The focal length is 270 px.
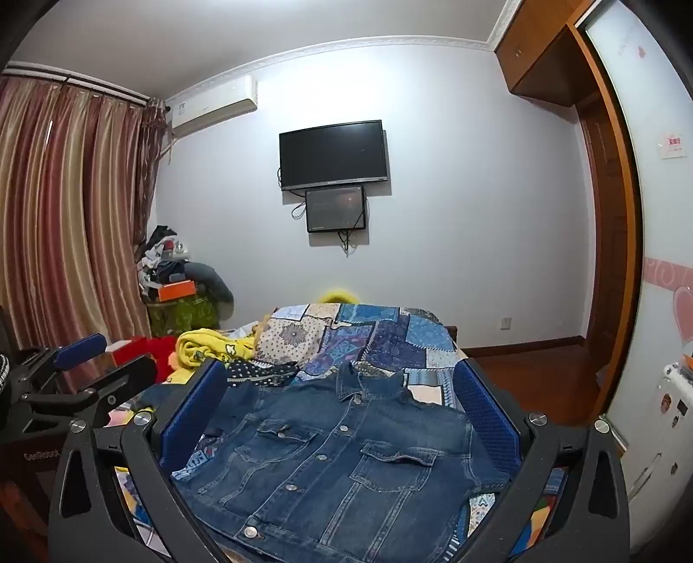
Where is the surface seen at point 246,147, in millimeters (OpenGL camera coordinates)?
(-703, 1081, -1778)

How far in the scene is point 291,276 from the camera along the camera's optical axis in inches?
75.12

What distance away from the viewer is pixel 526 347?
5.517 feet

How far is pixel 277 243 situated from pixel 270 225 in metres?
0.142

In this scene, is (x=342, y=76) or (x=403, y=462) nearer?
(x=403, y=462)

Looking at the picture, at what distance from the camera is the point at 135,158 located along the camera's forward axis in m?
1.599

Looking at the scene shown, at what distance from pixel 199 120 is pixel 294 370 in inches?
85.18

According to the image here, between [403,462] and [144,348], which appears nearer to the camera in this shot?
[403,462]

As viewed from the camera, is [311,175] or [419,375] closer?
[419,375]

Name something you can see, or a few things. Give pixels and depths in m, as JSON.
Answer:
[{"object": "patchwork quilt", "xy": [390, 338], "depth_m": 0.902}, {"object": "dark blue denim jacket", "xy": [338, 454], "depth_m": 0.395}]

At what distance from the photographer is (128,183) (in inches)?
62.30

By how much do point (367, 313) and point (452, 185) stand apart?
1.140m

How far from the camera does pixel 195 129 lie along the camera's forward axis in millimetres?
1830

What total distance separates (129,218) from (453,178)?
8.151 ft

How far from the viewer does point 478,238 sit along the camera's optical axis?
64.06 inches

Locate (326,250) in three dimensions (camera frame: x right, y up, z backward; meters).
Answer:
(-0.073, 0.252, -1.829)

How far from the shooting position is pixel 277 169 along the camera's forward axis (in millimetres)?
1772

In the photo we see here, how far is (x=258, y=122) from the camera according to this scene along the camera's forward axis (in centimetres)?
172.3
